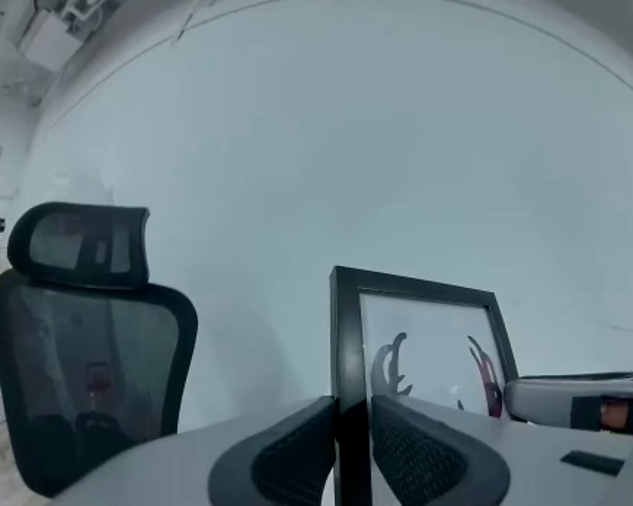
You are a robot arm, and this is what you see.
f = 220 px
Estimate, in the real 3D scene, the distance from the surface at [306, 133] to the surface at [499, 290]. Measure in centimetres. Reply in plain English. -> 65.8 centimetres
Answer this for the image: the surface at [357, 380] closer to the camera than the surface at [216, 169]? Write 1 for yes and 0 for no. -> 1
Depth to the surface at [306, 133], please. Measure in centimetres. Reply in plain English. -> That's 59.2 centimetres.
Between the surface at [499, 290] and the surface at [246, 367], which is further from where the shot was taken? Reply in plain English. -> I think the surface at [246, 367].
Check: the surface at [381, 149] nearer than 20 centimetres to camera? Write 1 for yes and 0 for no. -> 0
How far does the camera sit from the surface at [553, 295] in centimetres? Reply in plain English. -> Roughly 37.7 centimetres.
